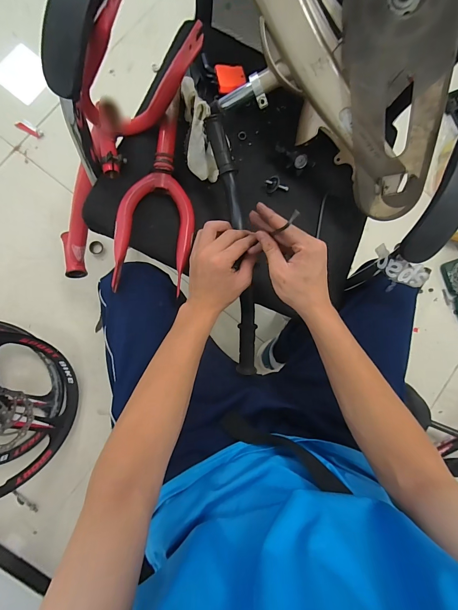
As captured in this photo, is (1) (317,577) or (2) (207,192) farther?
(2) (207,192)

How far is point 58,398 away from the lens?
2.818 ft

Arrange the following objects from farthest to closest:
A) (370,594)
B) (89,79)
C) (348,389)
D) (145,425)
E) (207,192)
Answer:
(207,192) > (89,79) > (348,389) > (145,425) > (370,594)

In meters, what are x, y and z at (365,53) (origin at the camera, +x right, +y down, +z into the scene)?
(0.177, -0.327, 0.388)

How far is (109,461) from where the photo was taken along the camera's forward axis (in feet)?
0.96

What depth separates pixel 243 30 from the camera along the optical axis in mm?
575

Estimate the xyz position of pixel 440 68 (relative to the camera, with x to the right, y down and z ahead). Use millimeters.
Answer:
(276, -311, 390)

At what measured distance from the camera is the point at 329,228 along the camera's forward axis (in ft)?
1.78

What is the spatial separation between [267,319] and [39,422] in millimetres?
710

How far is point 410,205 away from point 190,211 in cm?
36.0

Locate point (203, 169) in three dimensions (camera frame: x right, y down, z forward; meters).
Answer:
(-0.040, -0.217, 0.478)

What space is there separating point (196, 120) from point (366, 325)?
430 mm

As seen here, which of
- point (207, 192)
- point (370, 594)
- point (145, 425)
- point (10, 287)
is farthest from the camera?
point (10, 287)

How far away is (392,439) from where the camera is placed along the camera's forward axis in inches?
12.94

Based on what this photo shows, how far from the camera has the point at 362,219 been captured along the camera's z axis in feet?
1.83

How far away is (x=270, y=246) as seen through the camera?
374 millimetres

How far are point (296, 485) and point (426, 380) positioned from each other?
0.92m

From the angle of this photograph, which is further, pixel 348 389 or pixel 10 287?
pixel 10 287

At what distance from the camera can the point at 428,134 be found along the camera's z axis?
42.5 centimetres

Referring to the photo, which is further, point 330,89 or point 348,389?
point 330,89

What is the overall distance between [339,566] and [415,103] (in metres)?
0.55

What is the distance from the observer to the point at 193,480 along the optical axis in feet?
1.36

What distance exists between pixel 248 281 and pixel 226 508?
29.2 cm
